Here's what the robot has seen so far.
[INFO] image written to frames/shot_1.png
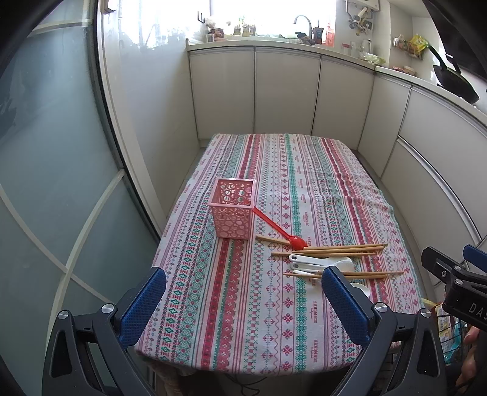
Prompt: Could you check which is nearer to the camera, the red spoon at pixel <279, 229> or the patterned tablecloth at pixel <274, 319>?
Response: It's the patterned tablecloth.

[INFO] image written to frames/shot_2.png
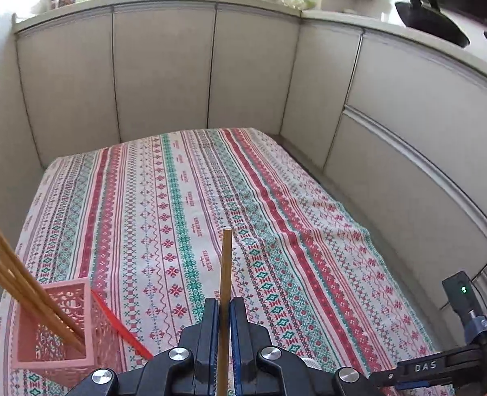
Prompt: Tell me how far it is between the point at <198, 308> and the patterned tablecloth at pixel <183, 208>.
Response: Estimated: 19.2 cm.

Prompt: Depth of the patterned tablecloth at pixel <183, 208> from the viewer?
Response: It's roughly 42.0 cm from the lens.

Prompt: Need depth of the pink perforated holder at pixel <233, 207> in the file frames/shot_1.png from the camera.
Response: 31.3 cm.

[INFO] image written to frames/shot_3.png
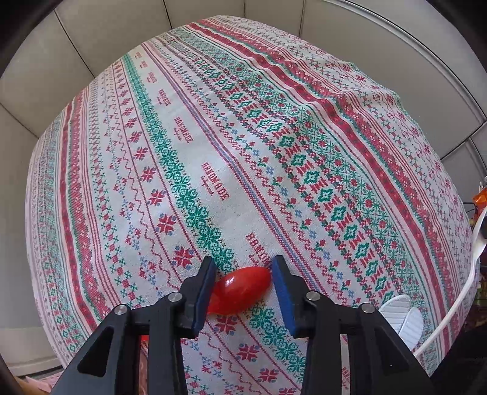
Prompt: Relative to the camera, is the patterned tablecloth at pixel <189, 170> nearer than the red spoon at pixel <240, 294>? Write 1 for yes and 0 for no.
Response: 0

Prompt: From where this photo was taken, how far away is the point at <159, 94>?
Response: Approximately 20.3 cm.

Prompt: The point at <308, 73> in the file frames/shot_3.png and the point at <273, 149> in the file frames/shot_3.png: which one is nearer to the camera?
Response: It's the point at <273, 149> in the file frames/shot_3.png.

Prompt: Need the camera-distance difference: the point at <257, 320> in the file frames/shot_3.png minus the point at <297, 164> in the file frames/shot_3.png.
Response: Estimated -3.4 cm.

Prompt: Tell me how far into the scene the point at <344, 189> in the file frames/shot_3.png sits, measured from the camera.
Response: Roughly 15.3 cm from the viewpoint.

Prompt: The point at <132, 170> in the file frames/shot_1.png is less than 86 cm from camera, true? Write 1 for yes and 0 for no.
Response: 1

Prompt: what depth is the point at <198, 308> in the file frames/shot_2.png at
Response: About 27.4 cm from the camera.

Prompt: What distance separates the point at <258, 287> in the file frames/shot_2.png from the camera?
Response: It's 31.3 cm away.

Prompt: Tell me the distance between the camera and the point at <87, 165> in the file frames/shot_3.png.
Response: It's 17.9 cm away.

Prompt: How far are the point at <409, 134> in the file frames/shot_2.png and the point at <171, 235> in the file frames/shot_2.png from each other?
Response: Roughly 74.4 cm.

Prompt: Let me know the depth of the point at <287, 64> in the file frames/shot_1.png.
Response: Maybe 84.4 cm.

